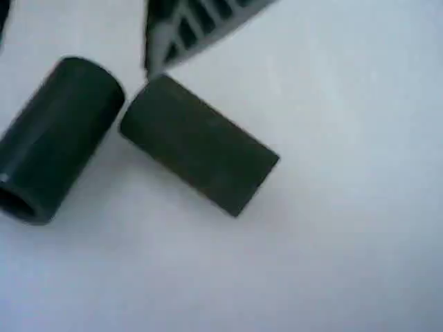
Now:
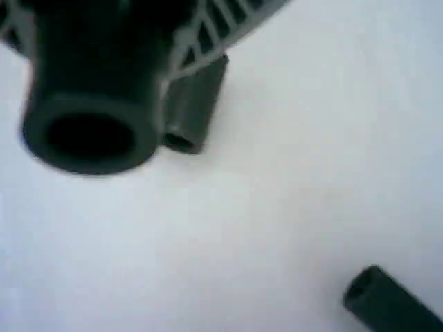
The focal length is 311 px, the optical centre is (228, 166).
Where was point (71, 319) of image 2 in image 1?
out of view
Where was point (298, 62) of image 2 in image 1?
[251, 29]
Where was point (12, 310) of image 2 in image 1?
out of view
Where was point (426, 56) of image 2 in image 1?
[398, 25]
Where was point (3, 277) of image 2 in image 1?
out of view
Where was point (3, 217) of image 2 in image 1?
out of view
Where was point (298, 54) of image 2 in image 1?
[251, 22]
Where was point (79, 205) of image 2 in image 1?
out of view
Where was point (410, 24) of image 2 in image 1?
out of view
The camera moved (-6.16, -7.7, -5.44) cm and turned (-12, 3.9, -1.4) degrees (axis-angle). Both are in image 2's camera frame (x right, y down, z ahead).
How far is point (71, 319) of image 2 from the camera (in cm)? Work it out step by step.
Same point in image 1: out of view, so can't triangulate
Estimated depth ≈ 25.5 cm
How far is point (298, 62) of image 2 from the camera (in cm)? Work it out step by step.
Same point in image 1: (251, 29)
Lens distortion: small
Without the rotation = (251, 29) rotated by (12, -3.9, 1.4) degrees = (236, -57)
Shift in y = -57 − 62 = -119 px
Pixels from centre = -57 − 166 = -223 px
Depth = (focal length × move down − pixels from centre × move ahead) / shift = (311 × (-7.7) − (-223) × (-5.44)) / (-119) = (-2394.7 − 1213.12) / (-119) = -3607.82 / (-119) = 30.3 cm
